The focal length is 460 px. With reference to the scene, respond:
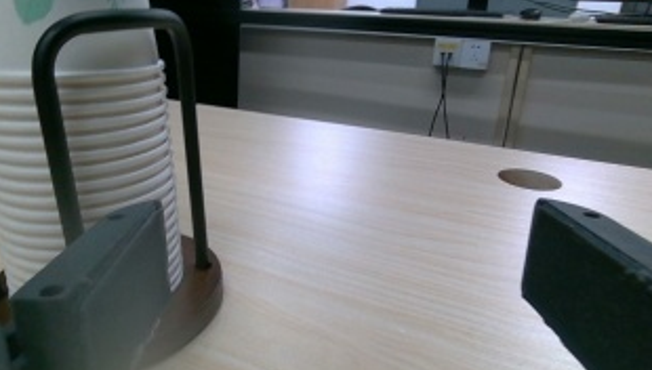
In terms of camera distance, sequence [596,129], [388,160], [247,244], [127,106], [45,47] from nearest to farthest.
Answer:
[45,47]
[127,106]
[247,244]
[388,160]
[596,129]

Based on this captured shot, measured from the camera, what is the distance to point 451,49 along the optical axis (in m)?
1.44

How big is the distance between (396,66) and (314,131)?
1109 mm

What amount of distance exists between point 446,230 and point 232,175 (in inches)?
6.74

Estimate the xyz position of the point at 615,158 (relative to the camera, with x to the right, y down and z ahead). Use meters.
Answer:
(0.853, -0.077, 1.383)

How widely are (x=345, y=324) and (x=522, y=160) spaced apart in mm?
296

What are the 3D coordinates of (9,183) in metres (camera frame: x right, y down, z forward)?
(-0.110, 0.000, 0.153)

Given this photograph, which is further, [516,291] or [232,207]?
[232,207]

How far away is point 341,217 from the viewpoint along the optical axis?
30.4 cm

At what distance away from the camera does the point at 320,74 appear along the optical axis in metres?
1.63

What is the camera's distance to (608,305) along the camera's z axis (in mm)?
78

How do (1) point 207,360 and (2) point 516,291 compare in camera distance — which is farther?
(2) point 516,291

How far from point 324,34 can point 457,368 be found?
1.51 m

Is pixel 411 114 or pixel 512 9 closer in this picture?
pixel 411 114

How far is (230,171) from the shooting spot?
37.4 cm

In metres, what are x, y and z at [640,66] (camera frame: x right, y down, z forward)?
(0.860, -0.325, 1.288)

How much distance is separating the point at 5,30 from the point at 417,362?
0.19 metres

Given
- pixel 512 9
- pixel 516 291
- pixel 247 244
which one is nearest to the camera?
pixel 516 291

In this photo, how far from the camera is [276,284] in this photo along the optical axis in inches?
9.07

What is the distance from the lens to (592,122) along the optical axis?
54.31 inches

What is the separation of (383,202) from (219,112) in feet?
0.99

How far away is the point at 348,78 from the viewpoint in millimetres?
1596

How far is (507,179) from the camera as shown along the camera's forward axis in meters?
0.38
